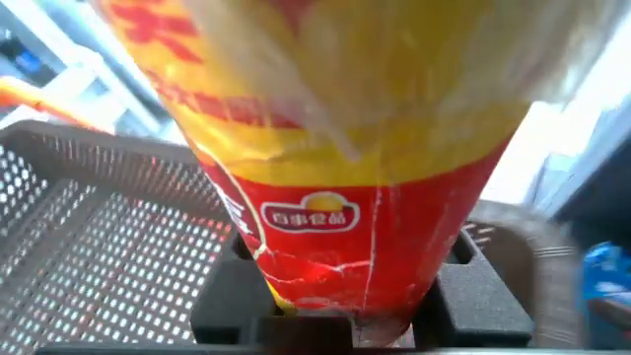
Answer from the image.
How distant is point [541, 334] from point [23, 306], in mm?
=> 435
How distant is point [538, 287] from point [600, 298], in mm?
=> 336
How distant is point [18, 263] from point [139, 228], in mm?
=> 140
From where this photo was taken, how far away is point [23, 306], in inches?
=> 13
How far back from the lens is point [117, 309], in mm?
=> 298
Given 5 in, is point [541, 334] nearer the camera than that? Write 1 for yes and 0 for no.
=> 0
